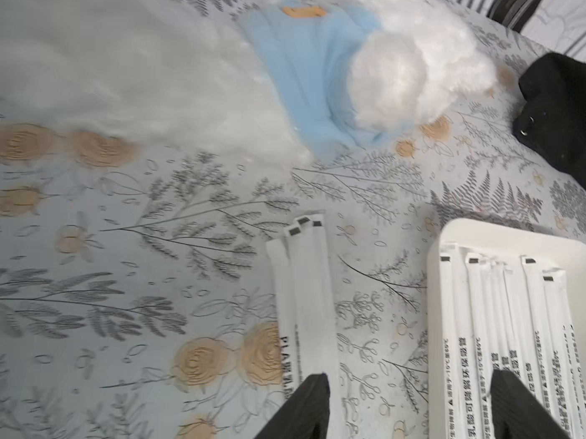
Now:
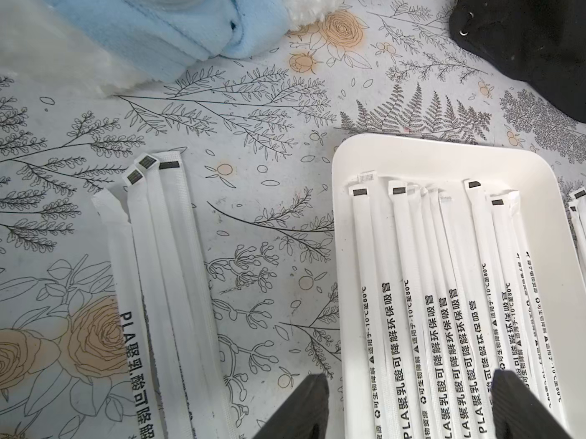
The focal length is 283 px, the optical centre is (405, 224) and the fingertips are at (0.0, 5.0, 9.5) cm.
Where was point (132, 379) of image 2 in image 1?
[285, 390]
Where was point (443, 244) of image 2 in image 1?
[506, 310]
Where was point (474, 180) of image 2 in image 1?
[530, 257]
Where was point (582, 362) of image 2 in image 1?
out of view
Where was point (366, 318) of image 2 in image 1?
[447, 366]
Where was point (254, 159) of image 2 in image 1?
[370, 223]
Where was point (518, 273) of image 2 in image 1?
[564, 343]
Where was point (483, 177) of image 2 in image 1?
[538, 255]
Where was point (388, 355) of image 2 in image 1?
[462, 400]
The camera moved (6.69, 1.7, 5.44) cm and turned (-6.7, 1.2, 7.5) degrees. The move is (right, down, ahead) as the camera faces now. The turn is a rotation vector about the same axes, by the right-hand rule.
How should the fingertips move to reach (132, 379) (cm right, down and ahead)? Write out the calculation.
In image 1: (285, 390)
Lens distortion: small
With the camera's turn undone = (285, 390) rotated by (6.7, -1.2, -7.5) degrees = (305, 363)
Disparity in x = 305 − 132 = 173 px
Pixels from centre = 305 − 405 = -100 px
Depth = (focal length × move right − pixels from centre × move ahead) ÷ disparity = (283 × 6.69 − (-100) × 5.44) ÷ 173 = (1893.27 − (-544)) ÷ 173 = 2437.27 ÷ 173 = 14.1 cm
Right of the camera ≈ -13.7 cm
Down from the camera ≈ 7.3 cm
Offset = (right, down, depth) − fingertips = (-13.7, 7.3, 14.1) − (0.0, 5.0, 9.5) = (-13.7, 2.3, 4.6) cm
Would closing now pinch that exact spot? no
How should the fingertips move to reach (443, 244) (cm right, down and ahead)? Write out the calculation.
In image 1: (506, 310)
Lens distortion: small
With the camera's turn undone = (506, 310) rotated by (6.7, -1.2, -7.5) degrees = (505, 262)
Disparity in x = 505 − 443 = 62 px
Pixels from centre = 505 − 405 = 100 px
Depth = (focal length × move right − pixels from centre × move ahead) ÷ disparity = (283 × 6.69 − 100 × 5.44) ÷ 62 = (1893.27 − 544) ÷ 62 = 1349.27 ÷ 62 = 21.8 cm
Right of the camera = (x − centre x) × depth ÷ focal length = (443 − 405) × 21.8 ÷ 283 = 2.9 cm
Down from the camera = (y − centre y) × depth ÷ focal length = (244 − 224) × 21.8 ÷ 283 = 1.5 cm
Offset = (right, down, depth) − fingertips = (2.9, 1.5, 21.8) − (0.0, 5.0, 9.5) = (2.9, -3.5, 12.3) cm
Would closing now pinch that exact spot? no
